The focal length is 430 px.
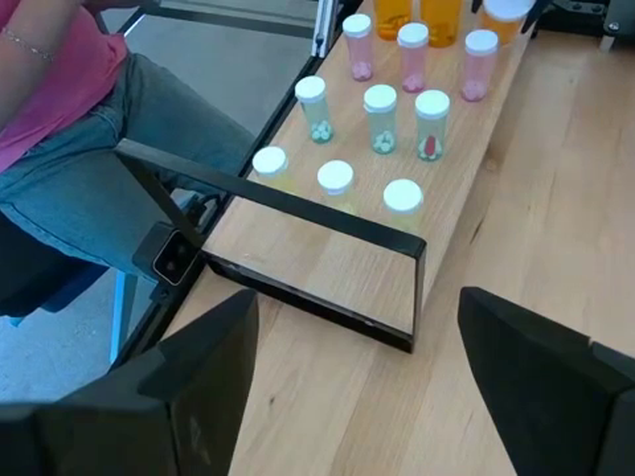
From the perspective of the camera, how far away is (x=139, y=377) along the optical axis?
0.063 metres

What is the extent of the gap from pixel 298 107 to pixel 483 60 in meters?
0.185

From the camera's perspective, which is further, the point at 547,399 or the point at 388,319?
the point at 388,319

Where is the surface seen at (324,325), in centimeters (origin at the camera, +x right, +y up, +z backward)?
(0.7, -7.8, -37.9)

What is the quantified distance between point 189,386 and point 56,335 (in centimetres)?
149.7

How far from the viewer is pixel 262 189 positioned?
23.3 centimetres

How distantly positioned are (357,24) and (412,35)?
5.5 centimetres

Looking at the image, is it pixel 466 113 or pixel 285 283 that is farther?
pixel 466 113

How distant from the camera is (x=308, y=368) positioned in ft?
1.196

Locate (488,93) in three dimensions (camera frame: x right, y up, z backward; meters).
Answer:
(0.167, 0.141, -0.410)

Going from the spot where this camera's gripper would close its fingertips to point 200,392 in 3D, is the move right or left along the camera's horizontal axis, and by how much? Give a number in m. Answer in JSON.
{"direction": "left", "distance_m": 0.031}

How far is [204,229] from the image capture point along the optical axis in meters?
0.424

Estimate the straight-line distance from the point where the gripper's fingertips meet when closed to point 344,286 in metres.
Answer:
0.235

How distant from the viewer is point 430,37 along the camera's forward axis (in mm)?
449

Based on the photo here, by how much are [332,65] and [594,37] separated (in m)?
0.304

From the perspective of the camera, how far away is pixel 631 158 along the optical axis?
0.397m

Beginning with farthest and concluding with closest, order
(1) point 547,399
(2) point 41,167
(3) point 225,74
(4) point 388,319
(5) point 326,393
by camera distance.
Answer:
(3) point 225,74, (2) point 41,167, (5) point 326,393, (4) point 388,319, (1) point 547,399

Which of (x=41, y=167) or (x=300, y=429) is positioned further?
(x=41, y=167)

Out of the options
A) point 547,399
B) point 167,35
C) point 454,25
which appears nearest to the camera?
point 547,399

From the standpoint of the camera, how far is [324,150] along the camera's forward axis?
1.363ft

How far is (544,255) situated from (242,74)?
174.1cm

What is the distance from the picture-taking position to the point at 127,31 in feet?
7.300

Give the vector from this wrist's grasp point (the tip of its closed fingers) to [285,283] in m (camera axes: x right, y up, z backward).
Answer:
(-0.040, -0.020, -0.246)

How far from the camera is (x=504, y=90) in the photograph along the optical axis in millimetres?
408

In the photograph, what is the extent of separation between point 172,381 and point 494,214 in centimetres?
38.6

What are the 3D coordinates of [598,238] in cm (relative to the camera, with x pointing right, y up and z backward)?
(24.6, -0.1, -36.6)

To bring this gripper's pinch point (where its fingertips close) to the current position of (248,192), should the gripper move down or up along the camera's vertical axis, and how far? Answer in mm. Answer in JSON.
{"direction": "up", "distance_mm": 43}
